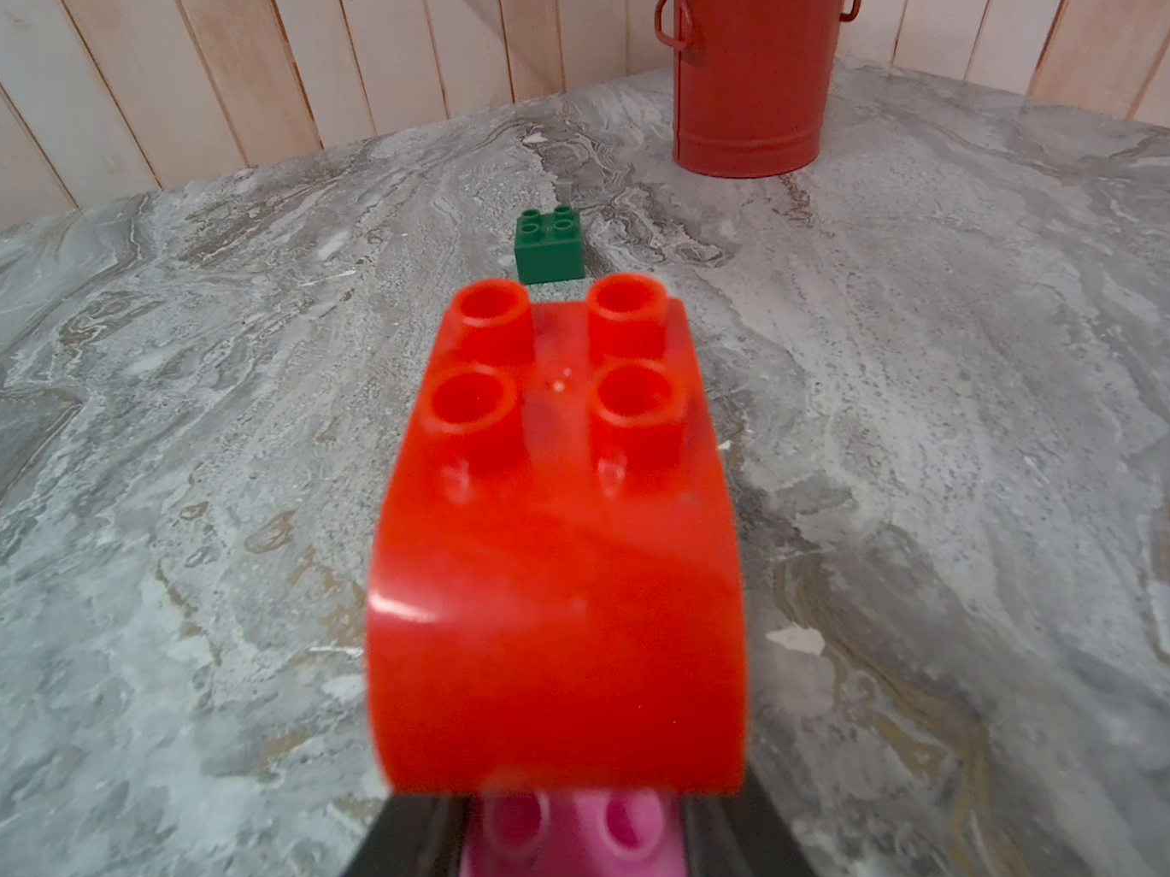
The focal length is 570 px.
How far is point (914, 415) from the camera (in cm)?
19.0
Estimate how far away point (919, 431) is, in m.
0.185
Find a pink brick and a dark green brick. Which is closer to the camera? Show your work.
Pink brick: pixel (572, 856), depth ≈ 6.7 cm
Dark green brick: pixel (550, 245), depth ≈ 26.8 cm
Depths: 6.7 < 26.8
Answer: pink brick
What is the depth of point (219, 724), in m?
0.140
